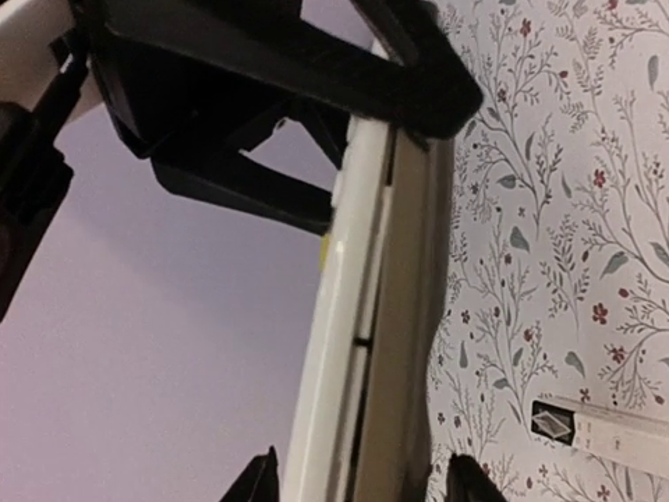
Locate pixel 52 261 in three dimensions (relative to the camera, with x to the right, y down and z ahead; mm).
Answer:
(-437, 19, 651)

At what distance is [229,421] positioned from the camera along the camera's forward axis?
638mm

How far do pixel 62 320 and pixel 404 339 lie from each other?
69.6cm

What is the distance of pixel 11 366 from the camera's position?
22.64 inches

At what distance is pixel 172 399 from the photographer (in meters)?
0.629

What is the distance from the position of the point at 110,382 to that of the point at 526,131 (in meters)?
0.616

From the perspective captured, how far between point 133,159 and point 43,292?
0.268 m

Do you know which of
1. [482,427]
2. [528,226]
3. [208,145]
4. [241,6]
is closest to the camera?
[241,6]

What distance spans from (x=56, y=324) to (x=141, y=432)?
0.663 feet

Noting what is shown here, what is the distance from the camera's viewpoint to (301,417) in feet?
0.218

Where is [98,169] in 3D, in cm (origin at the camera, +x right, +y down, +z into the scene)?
(-40.0, -13.4, 73.0)

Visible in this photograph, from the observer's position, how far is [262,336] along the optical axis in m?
0.701

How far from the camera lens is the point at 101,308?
0.648 meters

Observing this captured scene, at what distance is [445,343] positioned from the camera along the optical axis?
55.7 centimetres

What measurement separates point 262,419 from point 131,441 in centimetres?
19.2

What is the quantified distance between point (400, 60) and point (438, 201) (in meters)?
0.030

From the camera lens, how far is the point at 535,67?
1.286ft

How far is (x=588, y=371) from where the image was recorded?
33.1 cm

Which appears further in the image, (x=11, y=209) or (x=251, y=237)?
(x=251, y=237)

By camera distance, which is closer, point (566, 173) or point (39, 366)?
point (566, 173)

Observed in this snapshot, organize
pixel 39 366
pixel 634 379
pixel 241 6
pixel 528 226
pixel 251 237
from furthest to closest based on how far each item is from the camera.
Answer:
pixel 251 237
pixel 39 366
pixel 528 226
pixel 634 379
pixel 241 6

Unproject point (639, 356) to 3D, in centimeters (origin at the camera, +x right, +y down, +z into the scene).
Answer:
(21.3, 7.6, 28.3)

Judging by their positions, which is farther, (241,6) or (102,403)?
(102,403)
